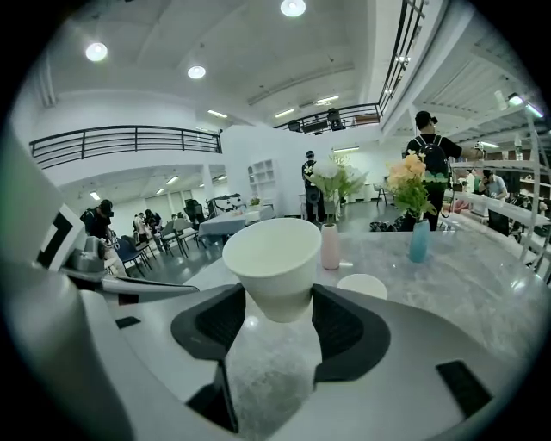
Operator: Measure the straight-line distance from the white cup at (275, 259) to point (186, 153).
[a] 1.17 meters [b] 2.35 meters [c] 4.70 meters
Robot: [c]
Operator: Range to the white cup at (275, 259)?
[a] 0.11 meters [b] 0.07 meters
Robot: [b]
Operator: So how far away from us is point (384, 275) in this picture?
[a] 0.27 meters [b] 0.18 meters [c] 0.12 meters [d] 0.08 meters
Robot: [a]
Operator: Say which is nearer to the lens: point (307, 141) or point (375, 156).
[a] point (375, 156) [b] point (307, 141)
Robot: [b]
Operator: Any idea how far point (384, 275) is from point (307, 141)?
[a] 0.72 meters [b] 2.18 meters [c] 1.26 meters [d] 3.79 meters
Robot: [d]
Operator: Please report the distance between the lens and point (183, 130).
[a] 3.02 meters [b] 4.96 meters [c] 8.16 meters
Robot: [a]
